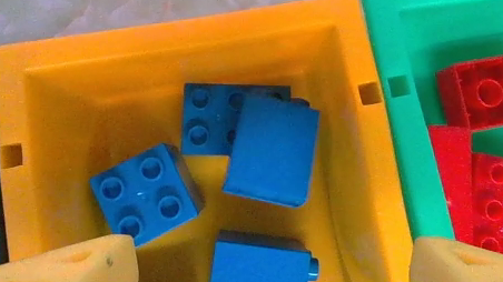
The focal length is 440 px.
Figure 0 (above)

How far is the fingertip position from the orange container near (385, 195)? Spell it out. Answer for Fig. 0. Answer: Six centimetres
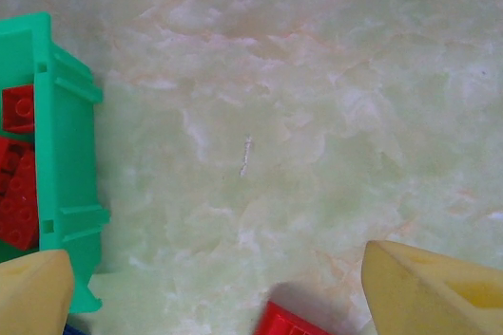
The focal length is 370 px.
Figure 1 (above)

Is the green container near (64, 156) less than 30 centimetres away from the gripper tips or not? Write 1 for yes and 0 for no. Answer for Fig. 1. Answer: 1
